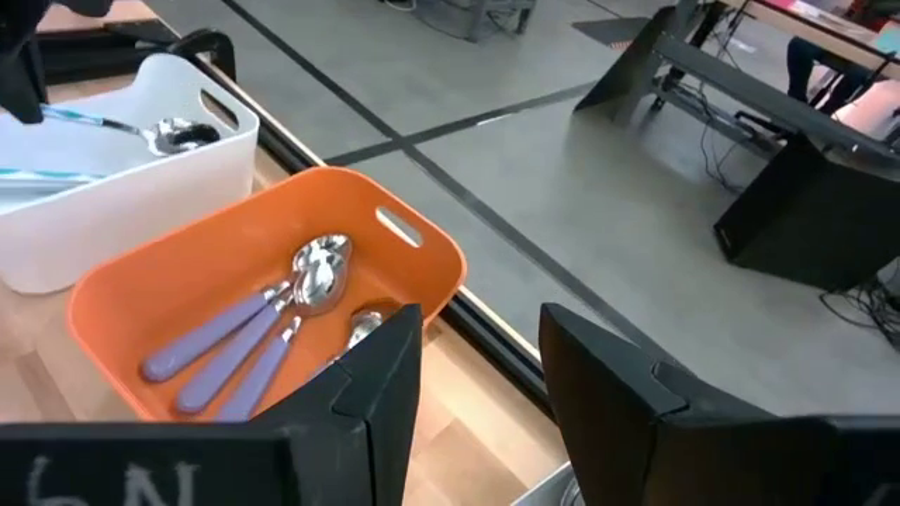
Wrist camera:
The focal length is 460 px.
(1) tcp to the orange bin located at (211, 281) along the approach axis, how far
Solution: 186 mm
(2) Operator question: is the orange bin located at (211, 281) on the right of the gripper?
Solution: no
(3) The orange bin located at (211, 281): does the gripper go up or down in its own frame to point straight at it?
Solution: down
